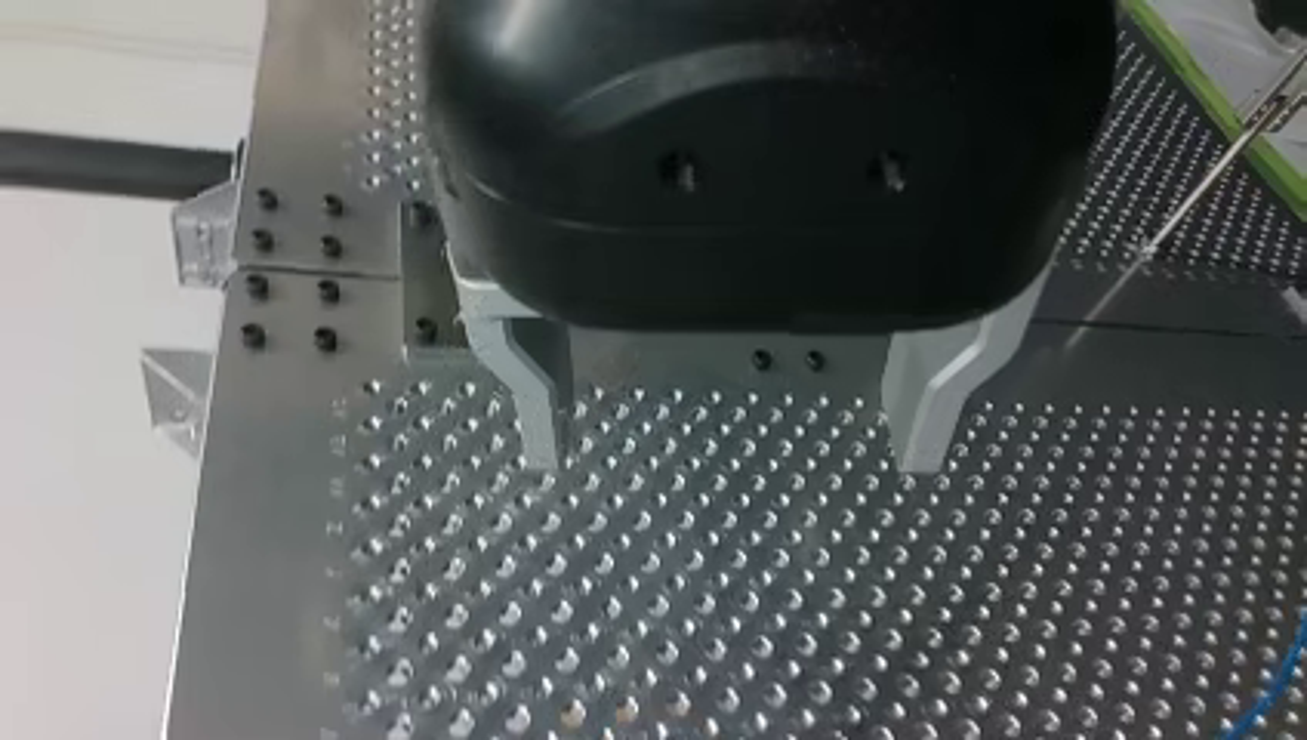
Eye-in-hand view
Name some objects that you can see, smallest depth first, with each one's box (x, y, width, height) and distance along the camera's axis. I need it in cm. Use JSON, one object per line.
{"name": "black bolt", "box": [407, 200, 31, 28], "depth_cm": 47.7}
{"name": "black tube", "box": [0, 130, 231, 70], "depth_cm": 48.3}
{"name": "thin metal rod", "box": [1141, 46, 166, 216], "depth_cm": 57.7}

